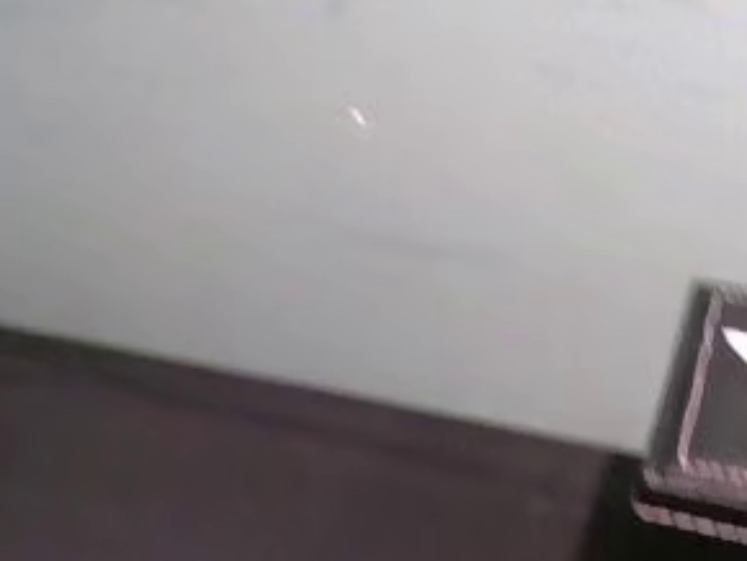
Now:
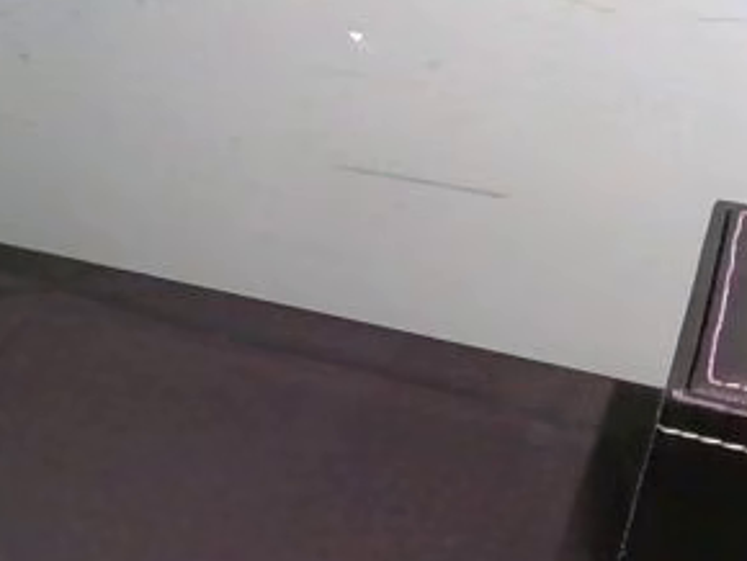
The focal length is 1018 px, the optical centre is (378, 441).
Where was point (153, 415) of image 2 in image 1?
[165, 495]
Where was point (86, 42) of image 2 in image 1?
[101, 126]
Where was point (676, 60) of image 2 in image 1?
[665, 132]
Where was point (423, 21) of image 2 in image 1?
[422, 101]
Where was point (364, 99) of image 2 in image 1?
[367, 174]
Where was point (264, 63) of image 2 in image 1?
[270, 142]
